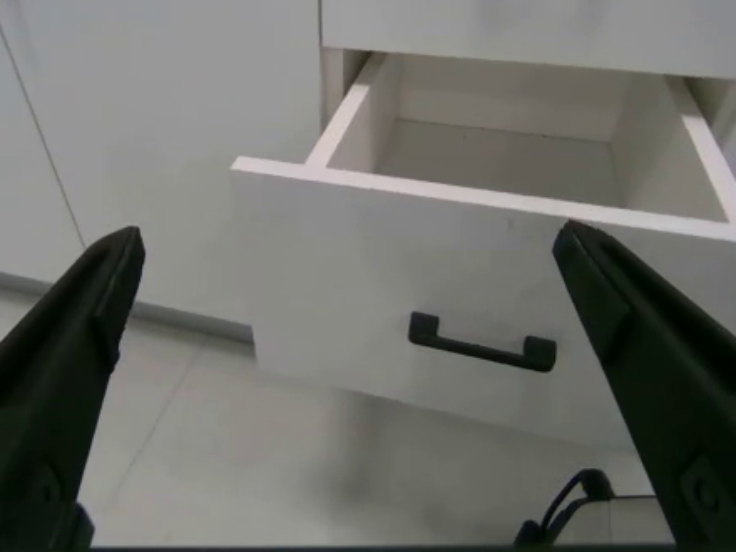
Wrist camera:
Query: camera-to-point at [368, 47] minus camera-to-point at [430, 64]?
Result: -3.4 inches
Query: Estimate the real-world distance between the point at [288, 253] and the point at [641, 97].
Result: 15.9 inches
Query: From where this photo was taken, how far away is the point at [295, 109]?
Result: 22.9 inches
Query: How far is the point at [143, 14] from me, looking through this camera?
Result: 21.9 inches
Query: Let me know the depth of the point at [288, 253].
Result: 15.0 inches
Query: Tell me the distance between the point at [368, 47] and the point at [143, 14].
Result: 9.6 inches
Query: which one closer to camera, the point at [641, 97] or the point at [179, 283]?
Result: The point at [641, 97]
